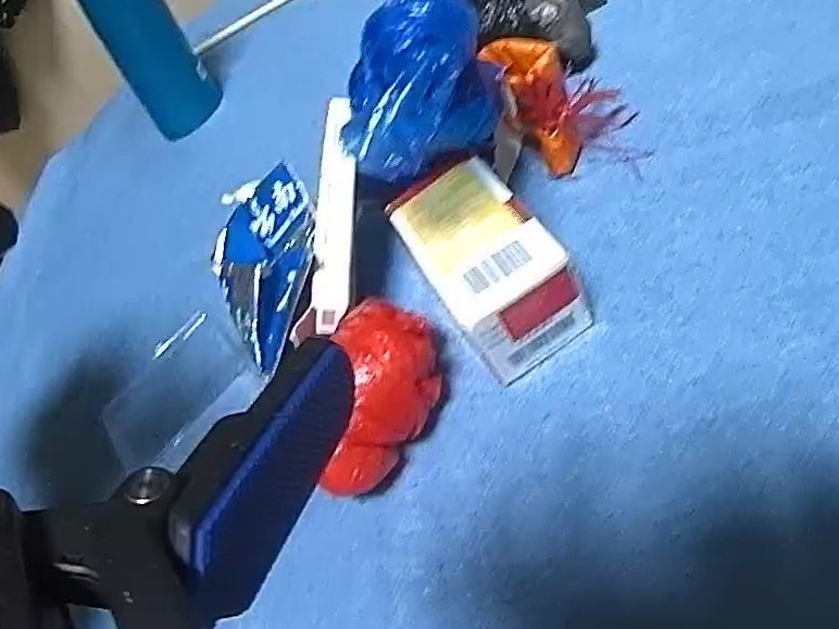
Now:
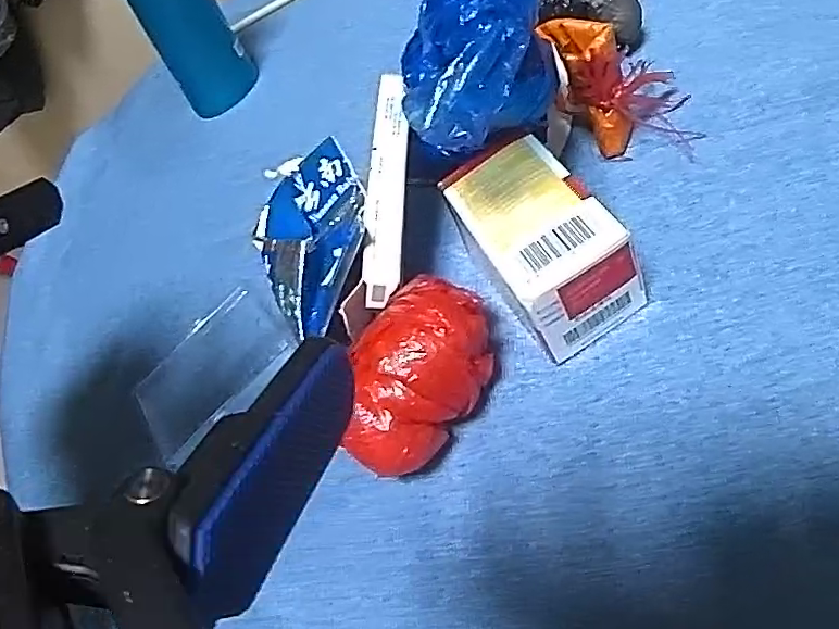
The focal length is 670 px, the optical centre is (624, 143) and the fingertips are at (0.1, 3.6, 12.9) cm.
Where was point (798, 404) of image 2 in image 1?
[742, 423]
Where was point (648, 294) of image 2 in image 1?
[593, 315]
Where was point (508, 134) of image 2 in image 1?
[452, 157]
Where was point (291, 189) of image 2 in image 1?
[247, 214]
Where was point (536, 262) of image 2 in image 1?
[476, 286]
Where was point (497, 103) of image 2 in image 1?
[430, 131]
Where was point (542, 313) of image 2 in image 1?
[485, 336]
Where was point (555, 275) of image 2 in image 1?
[495, 299]
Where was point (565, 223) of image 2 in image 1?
[505, 247]
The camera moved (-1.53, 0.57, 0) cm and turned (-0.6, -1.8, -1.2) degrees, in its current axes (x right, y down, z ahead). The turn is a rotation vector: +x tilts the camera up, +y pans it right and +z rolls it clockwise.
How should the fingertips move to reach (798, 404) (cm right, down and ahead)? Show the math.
Match in image 1: (742, 423)
Lens distortion: too large to triangulate
Estimated depth ≈ 22.5 cm
Right of the camera ≈ 6.3 cm
Down from the camera ≈ 9.5 cm
From the fingertips = (right, down, depth) - fingertips = (6.3, 9.5, 22.5) - (0.1, 3.6, 12.9) = (6.2, 5.9, 9.6) cm
Between the fingers? no
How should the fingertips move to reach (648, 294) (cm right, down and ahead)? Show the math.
Match in image 1: (593, 315)
Lens distortion: small
Without the rotation = (593, 315) rotated by (0.6, 1.8, 1.2) degrees = (611, 307)
Disparity in x = 611 - 648 = -37 px
Pixels from centre = 611 - 624 = -13 px
Depth = (focal length · move right - pixels from centre · move ahead) / disparity = (670 · (-1.53) - (-13) · 0) / (-37) = (-1025.1 - 0) / (-37) = -1025.1 / (-37) = 27.7 cm
Right of the camera = (x - centre x) · depth / focal length = (648 - 624) · 27.7 / 670 = 1.0 cm
Down from the camera = (y - centre y) · depth / focal length = (294 - 143) · 27.7 / 670 = 6.2 cm
From the fingertips = (right, down, depth) - fingertips = (1.0, 6.2, 27.7) - (0.1, 3.6, 12.9) = (0.9, 2.6, 14.8) cm
Between the fingers? no
